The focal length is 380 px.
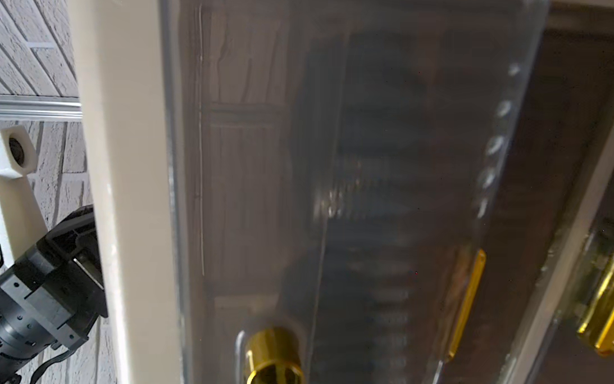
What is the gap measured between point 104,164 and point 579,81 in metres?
0.14

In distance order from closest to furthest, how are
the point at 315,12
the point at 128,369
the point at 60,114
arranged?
the point at 315,12, the point at 128,369, the point at 60,114

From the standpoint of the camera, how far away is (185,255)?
101 millimetres

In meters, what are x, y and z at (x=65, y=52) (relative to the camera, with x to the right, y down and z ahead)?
(-0.399, -0.214, 0.606)

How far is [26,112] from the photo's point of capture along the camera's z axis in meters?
0.68

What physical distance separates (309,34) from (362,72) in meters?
0.01

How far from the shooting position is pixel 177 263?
0.345 ft

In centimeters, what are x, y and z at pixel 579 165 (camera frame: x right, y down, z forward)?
(9.2, -0.8, 13.9)

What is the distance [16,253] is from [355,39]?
263 mm

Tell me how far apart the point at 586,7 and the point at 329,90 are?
0.269 ft

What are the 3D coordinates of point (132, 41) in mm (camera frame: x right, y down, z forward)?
(-41, -33, 88)

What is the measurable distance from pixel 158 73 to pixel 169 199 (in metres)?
0.03

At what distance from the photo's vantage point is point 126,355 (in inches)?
4.69

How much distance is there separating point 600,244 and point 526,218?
3.7cm

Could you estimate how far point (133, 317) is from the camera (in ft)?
0.37

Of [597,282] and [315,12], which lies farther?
[597,282]

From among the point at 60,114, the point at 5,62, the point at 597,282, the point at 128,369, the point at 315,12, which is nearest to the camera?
the point at 315,12

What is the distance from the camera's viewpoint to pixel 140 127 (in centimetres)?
9.5

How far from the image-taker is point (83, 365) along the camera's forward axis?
23.78 inches

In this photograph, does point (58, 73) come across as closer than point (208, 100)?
No

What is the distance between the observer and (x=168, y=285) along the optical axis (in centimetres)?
11.1

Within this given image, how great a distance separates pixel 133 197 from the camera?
0.329ft

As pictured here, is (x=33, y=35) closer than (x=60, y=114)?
Yes
